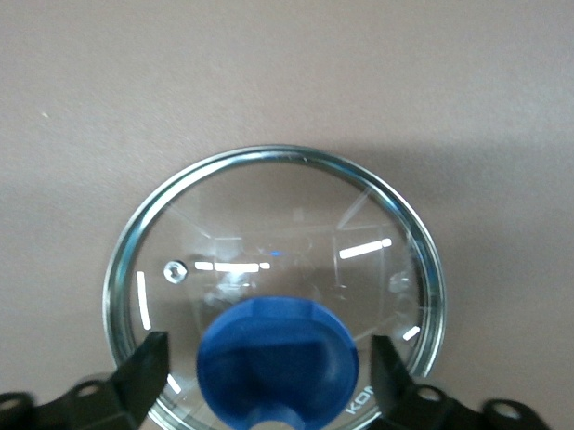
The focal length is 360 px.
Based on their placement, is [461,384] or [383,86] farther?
[461,384]

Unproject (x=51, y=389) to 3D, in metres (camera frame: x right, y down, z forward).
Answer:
(-0.126, 0.094, 0.192)

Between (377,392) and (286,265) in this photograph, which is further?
(286,265)

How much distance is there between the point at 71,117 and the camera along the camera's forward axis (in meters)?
0.174

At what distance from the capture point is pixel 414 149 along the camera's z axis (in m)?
0.179

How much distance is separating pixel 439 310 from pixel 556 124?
112 millimetres

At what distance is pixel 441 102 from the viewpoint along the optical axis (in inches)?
6.96

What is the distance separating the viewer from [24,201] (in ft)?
0.586

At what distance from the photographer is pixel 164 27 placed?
170 mm

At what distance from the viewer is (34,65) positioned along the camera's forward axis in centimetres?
17.1

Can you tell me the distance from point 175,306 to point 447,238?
0.480 ft

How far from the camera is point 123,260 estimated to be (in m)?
0.180

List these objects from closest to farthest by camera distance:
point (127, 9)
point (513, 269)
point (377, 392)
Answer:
1. point (377, 392)
2. point (127, 9)
3. point (513, 269)

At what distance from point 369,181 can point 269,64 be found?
2.93 inches

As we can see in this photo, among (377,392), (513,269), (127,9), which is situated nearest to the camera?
(377,392)

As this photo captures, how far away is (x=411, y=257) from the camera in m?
0.185

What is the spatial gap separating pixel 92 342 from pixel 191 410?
0.065 m

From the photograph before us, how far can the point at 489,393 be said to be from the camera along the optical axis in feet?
0.648

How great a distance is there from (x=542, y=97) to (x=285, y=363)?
17.8 centimetres

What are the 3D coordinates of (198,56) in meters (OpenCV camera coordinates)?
(-0.042, -0.075, 0.172)

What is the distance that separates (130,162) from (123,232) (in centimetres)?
3.5

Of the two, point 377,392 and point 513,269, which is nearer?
point 377,392

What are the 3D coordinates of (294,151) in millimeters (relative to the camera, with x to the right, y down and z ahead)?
(4, -31, 177)
